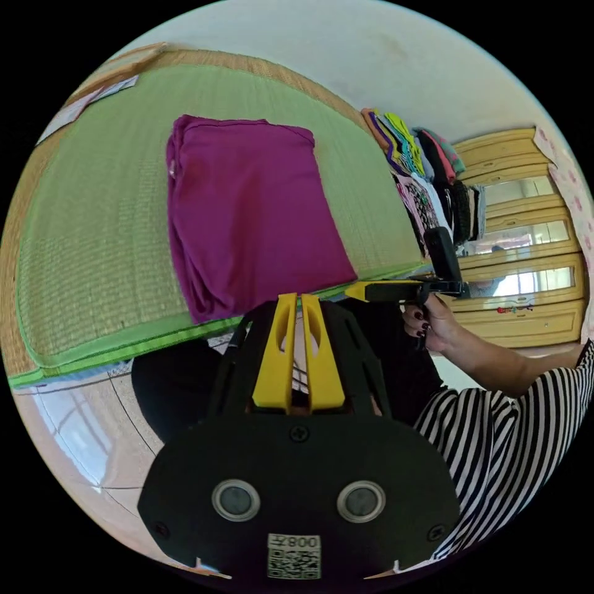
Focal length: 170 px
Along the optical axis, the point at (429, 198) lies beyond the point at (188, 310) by 48.1 cm.
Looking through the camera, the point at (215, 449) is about 4.0 cm away.
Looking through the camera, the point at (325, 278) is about 32.9 cm away.
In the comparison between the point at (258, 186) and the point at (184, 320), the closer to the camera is the point at (184, 320).
